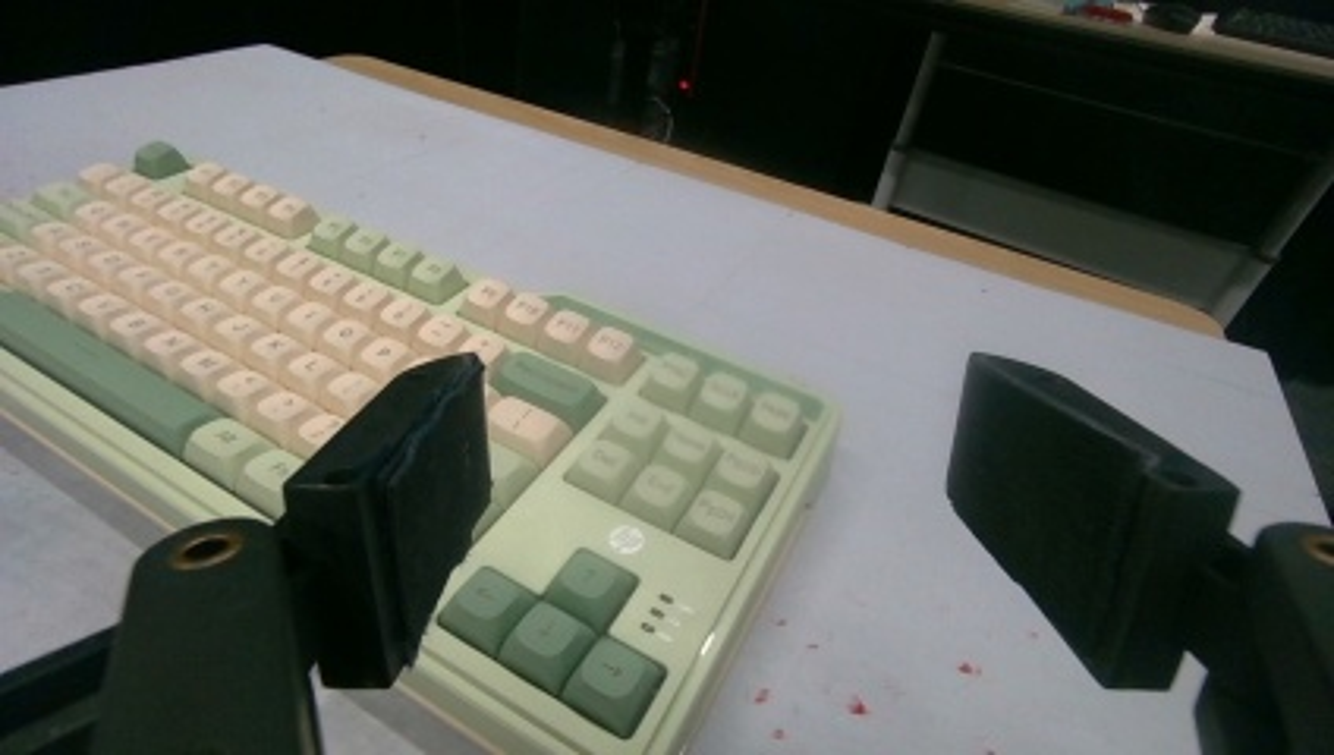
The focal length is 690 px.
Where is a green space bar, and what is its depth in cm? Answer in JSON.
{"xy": [155, 407], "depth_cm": 21.3}
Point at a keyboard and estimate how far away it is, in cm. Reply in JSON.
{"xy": [215, 309], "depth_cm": 25.2}
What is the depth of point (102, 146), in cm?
41.6
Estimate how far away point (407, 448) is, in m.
0.073
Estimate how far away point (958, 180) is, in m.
1.573
